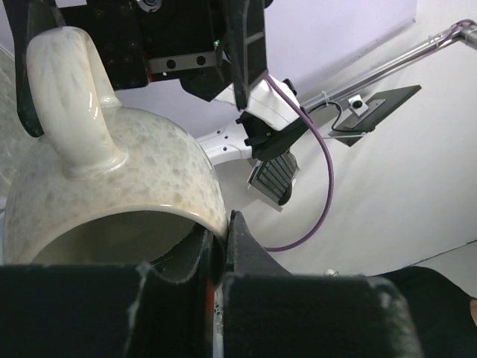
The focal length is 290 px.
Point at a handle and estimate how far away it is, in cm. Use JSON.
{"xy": [70, 86], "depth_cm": 8.3}
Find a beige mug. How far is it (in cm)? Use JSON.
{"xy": [115, 184], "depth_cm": 9.5}
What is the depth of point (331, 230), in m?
1.599
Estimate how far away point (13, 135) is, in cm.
48.7
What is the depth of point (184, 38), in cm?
20.0
